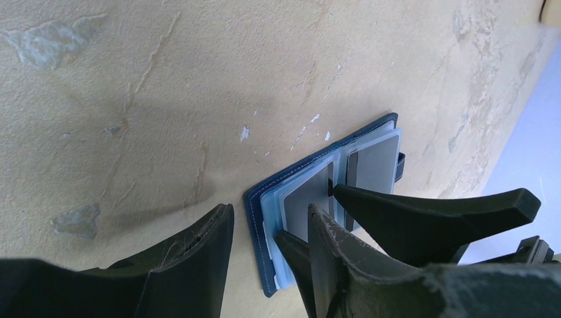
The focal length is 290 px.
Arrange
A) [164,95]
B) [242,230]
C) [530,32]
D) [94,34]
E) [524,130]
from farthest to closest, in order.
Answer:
[524,130] → [530,32] → [242,230] → [164,95] → [94,34]

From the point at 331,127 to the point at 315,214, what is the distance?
95 mm

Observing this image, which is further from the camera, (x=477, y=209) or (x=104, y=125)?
(x=477, y=209)

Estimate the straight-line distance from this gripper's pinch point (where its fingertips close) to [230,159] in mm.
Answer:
35

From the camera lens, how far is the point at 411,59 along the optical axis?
0.774 ft

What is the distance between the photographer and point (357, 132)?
0.727 ft

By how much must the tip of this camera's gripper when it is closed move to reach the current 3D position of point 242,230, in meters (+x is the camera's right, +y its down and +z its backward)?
(-0.020, 0.019, -0.035)

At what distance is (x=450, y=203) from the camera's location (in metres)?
0.170

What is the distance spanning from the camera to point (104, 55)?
0.101 m

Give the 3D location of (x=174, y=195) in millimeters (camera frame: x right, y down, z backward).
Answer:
(-55, 17, -142)

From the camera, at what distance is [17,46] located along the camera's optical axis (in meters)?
0.087

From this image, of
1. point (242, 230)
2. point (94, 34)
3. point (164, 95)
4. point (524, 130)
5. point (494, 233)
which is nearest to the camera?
point (94, 34)

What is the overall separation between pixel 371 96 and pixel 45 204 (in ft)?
0.671

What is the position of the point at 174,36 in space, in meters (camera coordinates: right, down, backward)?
(-0.044, -0.050, -0.114)

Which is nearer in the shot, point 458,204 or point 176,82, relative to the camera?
point 176,82

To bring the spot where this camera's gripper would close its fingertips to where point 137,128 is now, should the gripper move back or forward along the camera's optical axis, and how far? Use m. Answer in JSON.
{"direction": "back", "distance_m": 0.030}

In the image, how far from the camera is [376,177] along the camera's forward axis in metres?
0.244

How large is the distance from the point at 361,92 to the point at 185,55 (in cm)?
13.3

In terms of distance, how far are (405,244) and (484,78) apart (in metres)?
0.303

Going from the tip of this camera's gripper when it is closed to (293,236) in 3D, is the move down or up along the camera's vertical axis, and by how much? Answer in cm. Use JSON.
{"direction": "down", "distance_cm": 2.3}

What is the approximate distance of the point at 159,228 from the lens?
143mm

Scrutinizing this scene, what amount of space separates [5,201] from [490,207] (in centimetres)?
21.1

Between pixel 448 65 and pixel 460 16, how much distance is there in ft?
0.147

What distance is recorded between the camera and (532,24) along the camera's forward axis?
0.414 m

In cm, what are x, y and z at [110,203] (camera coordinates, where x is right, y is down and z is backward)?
(-7.6, 1.8, -12.3)

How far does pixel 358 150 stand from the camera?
21.7 centimetres

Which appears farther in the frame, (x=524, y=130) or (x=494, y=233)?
(x=524, y=130)
